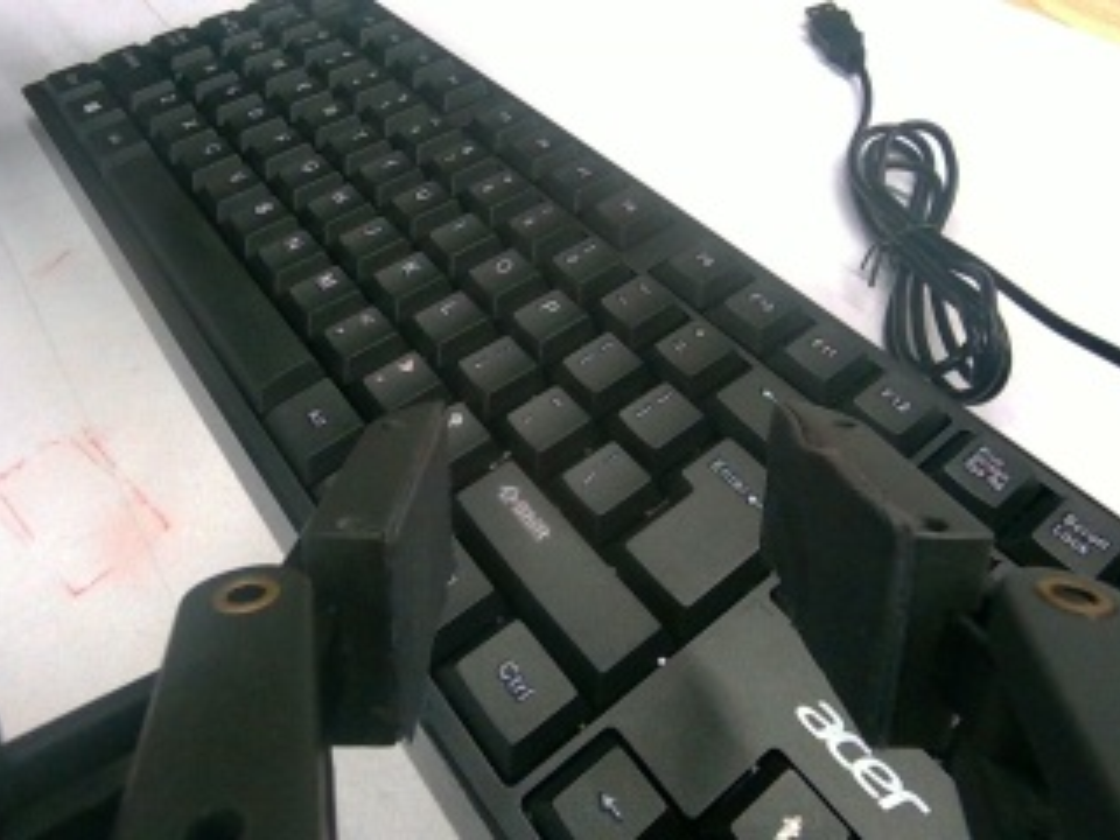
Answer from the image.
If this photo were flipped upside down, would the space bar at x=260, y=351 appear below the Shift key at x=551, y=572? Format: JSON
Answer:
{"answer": "yes"}
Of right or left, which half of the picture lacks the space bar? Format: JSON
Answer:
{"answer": "right"}
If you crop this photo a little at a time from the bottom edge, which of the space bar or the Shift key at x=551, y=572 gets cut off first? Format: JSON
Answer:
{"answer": "the Shift key"}
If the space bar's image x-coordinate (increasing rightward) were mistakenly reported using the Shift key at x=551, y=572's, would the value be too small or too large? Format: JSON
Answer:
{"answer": "too large"}
